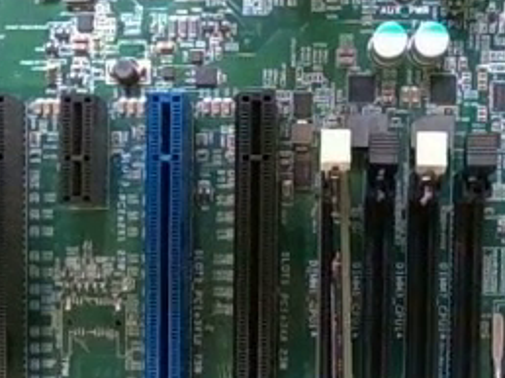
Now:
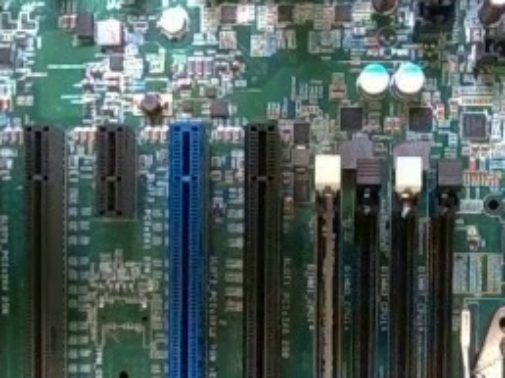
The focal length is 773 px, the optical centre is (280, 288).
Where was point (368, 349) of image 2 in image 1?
[381, 360]
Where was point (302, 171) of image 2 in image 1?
[303, 150]
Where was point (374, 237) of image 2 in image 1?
[389, 228]
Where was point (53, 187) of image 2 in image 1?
[10, 168]
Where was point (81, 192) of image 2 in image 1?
[44, 175]
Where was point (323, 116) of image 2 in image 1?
[329, 85]
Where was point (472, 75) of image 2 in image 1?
[504, 37]
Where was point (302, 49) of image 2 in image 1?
[304, 7]
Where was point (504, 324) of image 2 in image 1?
out of view
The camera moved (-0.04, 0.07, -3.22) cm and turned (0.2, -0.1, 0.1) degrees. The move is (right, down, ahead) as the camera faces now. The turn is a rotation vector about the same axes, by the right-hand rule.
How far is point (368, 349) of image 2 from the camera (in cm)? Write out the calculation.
Match in image 1: (381, 360)
Lens distortion: small
Corrected for the turn = (381, 360) rotated by (-0.2, 0.1, -0.1) degrees = (383, 363)
Parallax in x = 383 − 368 = 15 px
Pixels from centre = 383 − 280 = 103 px
Depth = (focal length × move right − pixels from centre × move ahead) / parallax = (773 × (-0.04) − 103 × (-3.22)) / 15 = (-30.92 − (-331.66)) / 15 = 300.74 / 15 = 20.0 cm
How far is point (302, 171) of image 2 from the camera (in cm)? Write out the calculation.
Match in image 1: (303, 150)
Lens distortion: small
Corrected for the turn = (303, 150) rotated by (-0.2, 0.1, -0.1) degrees = (304, 153)
Parallax in y = 153 − 171 = -18 px
Pixels from centre = 153 − 288 = -135 px
Depth = (focal length × move down − pixels from centre × move ahead) / parallax = (773 × 0.07 − (-135) × (-3.22)) / (-18) = (54.11 − 434.7) / (-18) = -380.59 / (-18) = 21.1 cm
